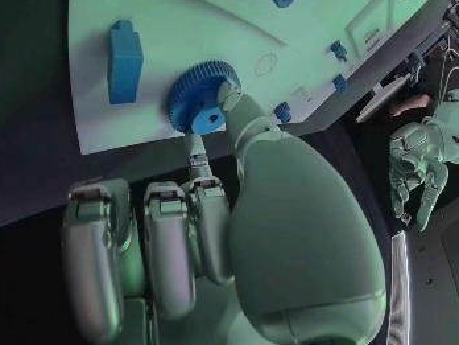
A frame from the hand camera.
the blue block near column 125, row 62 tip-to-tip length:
3 centimeters.
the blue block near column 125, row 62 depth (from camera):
5 centimeters.
